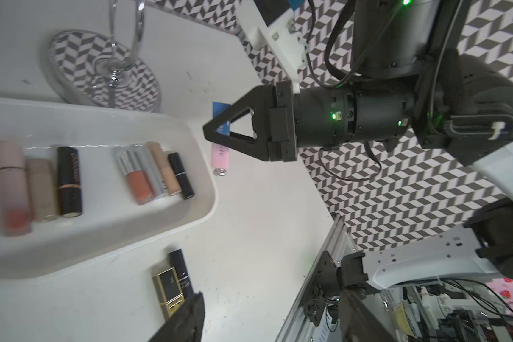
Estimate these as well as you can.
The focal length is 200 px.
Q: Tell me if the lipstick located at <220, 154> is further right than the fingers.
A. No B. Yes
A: A
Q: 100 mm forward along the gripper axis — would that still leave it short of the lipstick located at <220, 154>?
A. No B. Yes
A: B
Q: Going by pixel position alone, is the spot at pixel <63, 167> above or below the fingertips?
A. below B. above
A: B
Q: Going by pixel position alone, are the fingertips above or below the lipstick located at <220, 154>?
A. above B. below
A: B
